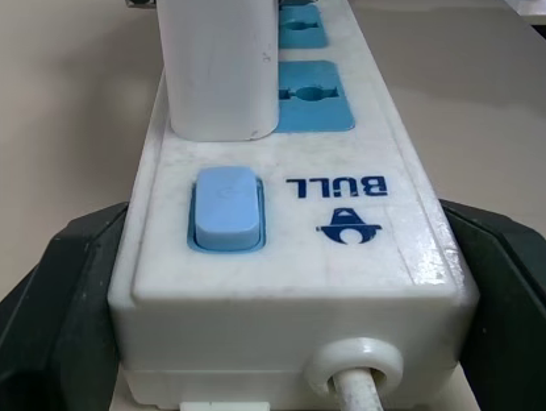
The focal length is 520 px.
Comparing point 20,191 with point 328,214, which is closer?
point 328,214

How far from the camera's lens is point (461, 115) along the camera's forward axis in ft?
0.597

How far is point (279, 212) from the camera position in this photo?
0.308ft

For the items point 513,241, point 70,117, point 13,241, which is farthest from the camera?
point 70,117

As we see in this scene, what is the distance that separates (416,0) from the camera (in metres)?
0.260

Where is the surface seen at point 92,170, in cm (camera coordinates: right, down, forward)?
(-5.4, -1.0, 15.2)

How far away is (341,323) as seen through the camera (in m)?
0.085

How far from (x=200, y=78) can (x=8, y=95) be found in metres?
0.117

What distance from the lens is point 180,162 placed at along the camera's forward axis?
4.08 inches

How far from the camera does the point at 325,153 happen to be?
107mm

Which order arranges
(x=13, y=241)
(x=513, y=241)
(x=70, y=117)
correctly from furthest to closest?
(x=70, y=117), (x=13, y=241), (x=513, y=241)

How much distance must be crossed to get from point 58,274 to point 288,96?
0.238 feet

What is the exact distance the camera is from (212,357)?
0.291 ft

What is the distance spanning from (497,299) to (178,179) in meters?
0.058

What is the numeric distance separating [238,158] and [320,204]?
0.020m

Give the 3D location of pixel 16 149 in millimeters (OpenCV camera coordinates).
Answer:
(-81, -18, 157)

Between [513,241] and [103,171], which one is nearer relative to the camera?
[513,241]

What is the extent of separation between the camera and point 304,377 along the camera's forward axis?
94mm

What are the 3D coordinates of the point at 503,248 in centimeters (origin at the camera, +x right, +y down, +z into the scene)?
(3.4, 0.6, 7.9)

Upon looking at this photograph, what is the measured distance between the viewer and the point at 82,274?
7.2 cm

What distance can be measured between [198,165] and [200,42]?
0.024m

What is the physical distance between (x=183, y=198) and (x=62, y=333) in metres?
0.038
